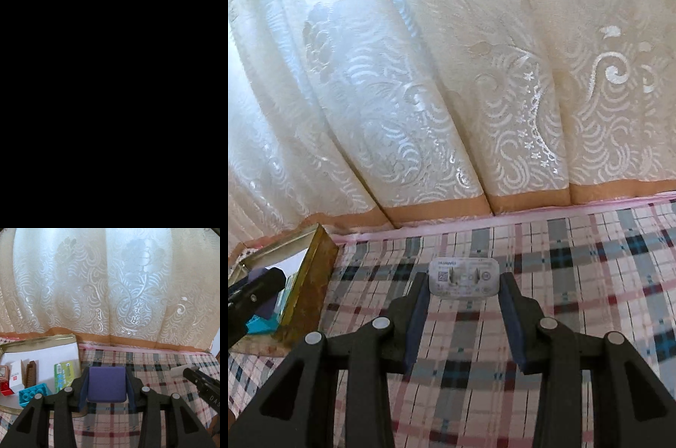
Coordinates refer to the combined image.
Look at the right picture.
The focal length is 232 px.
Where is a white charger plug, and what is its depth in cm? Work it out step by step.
Location: (464, 277)
Opposite edges: (429, 278), (499, 278)
Span in pixels = 499 − 429 = 70 px
Physical span ≈ 3.5 cm
Distance = focal length × physical span ÷ span in pixels = 232 × 3.5 ÷ 70 = 11.6 cm
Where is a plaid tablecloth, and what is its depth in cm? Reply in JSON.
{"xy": [630, 280], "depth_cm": 16.3}
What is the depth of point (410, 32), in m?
0.15
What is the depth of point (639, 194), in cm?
22.4
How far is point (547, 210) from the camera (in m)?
0.26
